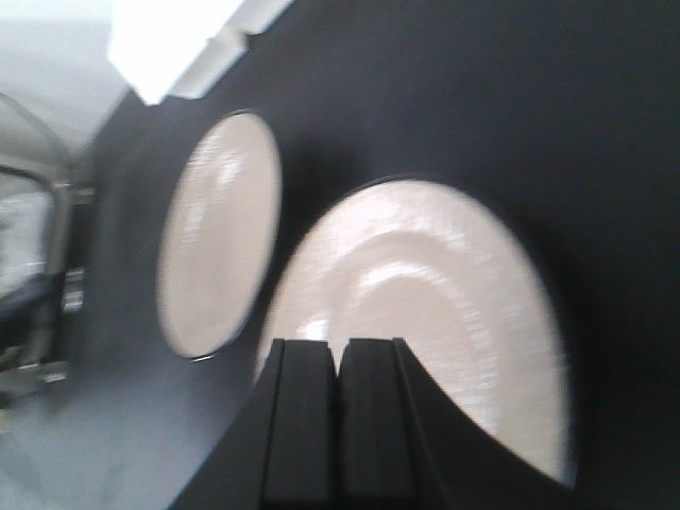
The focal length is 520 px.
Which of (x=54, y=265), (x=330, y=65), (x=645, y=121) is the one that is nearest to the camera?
(x=645, y=121)

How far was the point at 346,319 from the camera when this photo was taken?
1.087ft

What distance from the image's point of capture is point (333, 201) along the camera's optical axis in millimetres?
419

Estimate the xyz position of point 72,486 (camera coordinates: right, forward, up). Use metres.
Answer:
(-0.399, 0.796, -0.370)

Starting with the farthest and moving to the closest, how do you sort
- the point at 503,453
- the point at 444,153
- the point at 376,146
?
the point at 376,146
the point at 444,153
the point at 503,453

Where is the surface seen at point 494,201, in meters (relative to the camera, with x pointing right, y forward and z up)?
(0.087, 0.297, 0.021)

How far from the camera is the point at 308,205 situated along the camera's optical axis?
44.5 centimetres

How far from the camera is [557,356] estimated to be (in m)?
0.203

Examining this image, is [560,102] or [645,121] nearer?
[645,121]

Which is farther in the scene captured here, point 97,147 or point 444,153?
point 97,147

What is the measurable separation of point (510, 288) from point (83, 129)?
123.8 cm

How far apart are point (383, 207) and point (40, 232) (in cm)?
94.2

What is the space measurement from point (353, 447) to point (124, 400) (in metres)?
0.706

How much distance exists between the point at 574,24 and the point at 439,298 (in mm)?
160

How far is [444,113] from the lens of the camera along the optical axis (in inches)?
13.40

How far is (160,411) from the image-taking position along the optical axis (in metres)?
0.597

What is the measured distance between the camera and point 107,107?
1161 millimetres

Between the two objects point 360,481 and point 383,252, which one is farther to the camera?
point 383,252

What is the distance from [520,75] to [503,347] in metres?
0.160

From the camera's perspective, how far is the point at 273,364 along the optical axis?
0.100 meters

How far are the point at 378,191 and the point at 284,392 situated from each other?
221mm

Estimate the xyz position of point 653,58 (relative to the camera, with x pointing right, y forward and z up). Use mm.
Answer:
(144, 243, 83)

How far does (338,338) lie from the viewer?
0.335 metres
